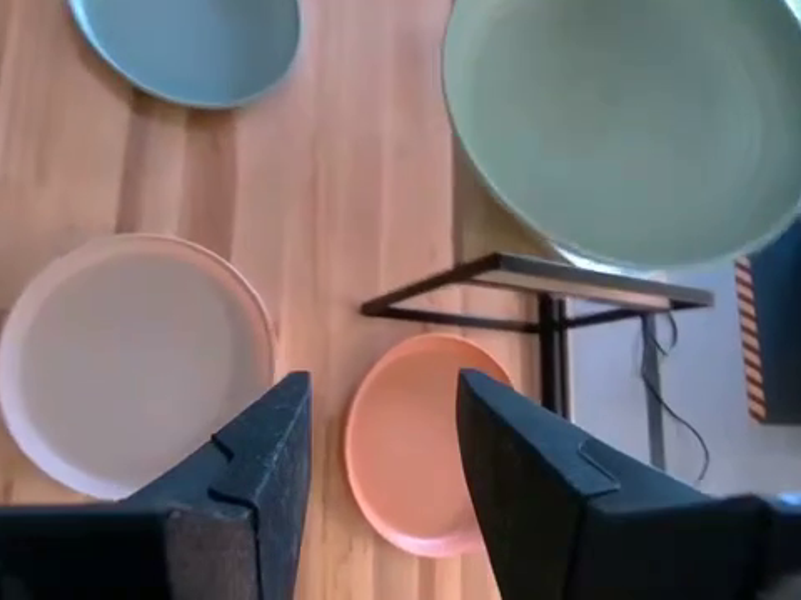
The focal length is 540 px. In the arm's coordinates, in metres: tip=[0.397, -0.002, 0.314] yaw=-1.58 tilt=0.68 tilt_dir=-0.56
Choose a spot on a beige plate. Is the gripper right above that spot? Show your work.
Beige plate: pixel (136, 367)
Going straight down, the gripper lands at: (184, 406)
Error right in the picture ≈ -0.035 m
Error up in the picture ≈ 0.029 m
Picture right, in the arm's axes = (cos(yaw), sin(yaw)) = (cos(-1.58), sin(-1.58)) = (-0.009, -1.000)
Picture up, in the arm's axes = (-sin(yaw), cos(yaw)) = (1.000, -0.009)
Move = error right · picture right + error up · picture up = -0.035 · (-0.009, -1.000) + 0.029 · (1.000, -0.009) = (0.029, 0.035) m
New position = tip + move = (0.397, -0.002) + (0.029, 0.035) = (0.426, 0.033) m
Distance to move = √(0.029² + 0.035²) = 0.045 m
Lined up (within 0.02 m)? 0.045 ≥ 0.02, so no
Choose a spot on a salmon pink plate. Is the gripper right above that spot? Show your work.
Salmon pink plate: pixel (414, 449)
Going straight down, the gripper lands at: (184, 406)
Error right in the picture ≈ 0.200 m
Error up in the picture ≈ -0.035 m
Picture right, in the arm's axes = (cos(yaw), sin(yaw)) = (cos(-1.58), sin(-1.58)) = (-0.009, -1.000)
Picture up, in the arm's axes = (-sin(yaw), cos(yaw)) = (1.000, -0.009)
Move = error right · picture right + error up · picture up = 0.200 · (-0.009, -1.000) + (-0.035) · (1.000, -0.009) = (-0.037, -0.200) m
New position = tip + move = (0.397, -0.002) + (-0.037, -0.200) = (0.360, -0.202) m
Distance to move = √((-0.037)² + (-0.200)²) = 0.203 m
Lined up (within 0.02 m)? 0.203 ≥ 0.02, so no
